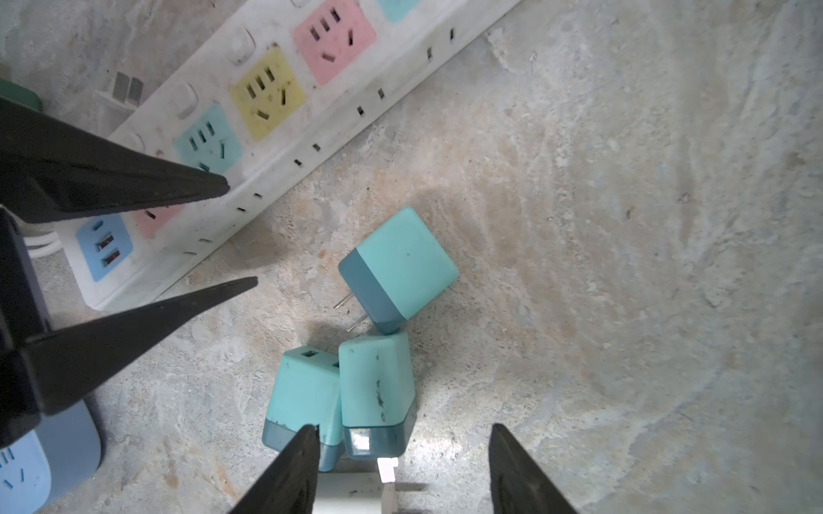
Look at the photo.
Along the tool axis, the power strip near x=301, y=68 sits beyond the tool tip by 4.5 in.
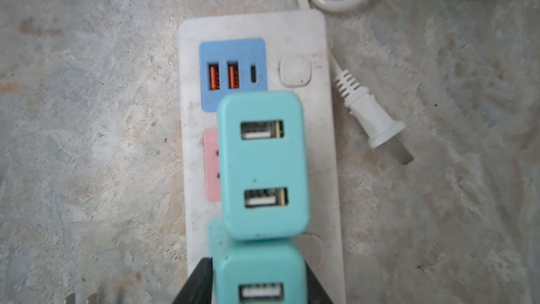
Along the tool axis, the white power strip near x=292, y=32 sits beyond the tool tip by 2.9 in.
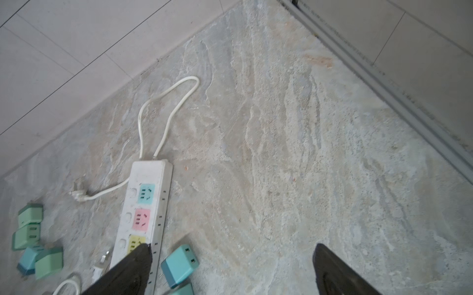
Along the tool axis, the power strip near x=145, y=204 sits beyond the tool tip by 7.0 in.
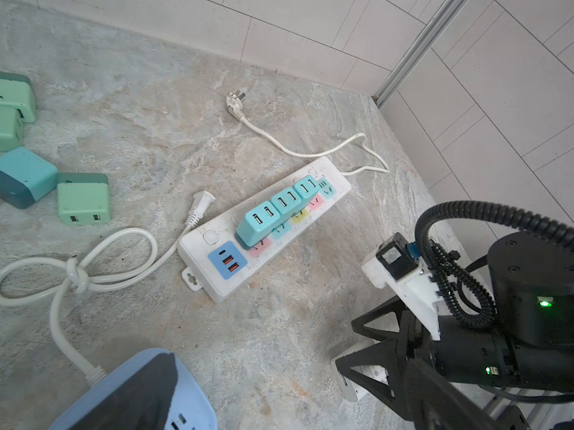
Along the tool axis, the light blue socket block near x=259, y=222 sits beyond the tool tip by 6.9 in.
